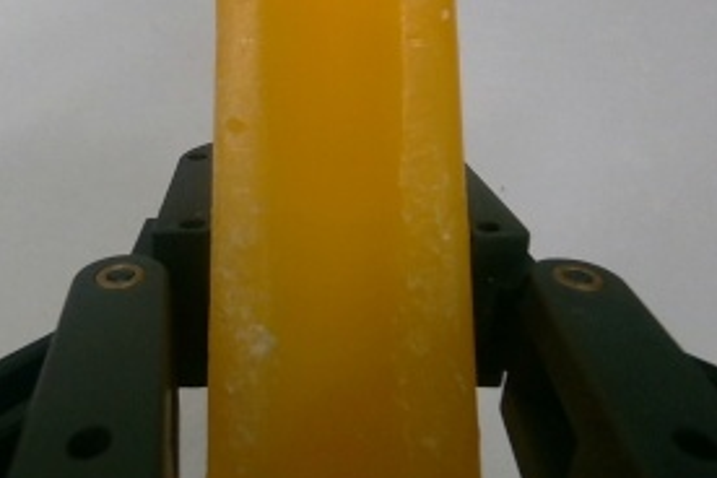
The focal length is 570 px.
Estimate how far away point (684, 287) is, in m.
0.192
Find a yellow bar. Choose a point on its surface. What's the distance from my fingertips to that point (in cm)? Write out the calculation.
Where the fingertips would meet: pixel (305, 178), depth ≈ 10.8 cm
Yellow bar: pixel (344, 435), depth ≈ 6.9 cm
Ahead = object depth - fingertip depth = 6.9 - 10.8 = -3.9 cm
Right of the fingertips ≈ 0.3 cm
Down from the fingertips ≈ 3.3 cm
Total distance = sqrt(ahead^2 + right^2 + down^2) = sqrt((-3.9)^2 + 0.3^2 + 3.3^2) = 5.1 cm
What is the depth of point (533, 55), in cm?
21.5
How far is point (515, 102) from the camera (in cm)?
21.0
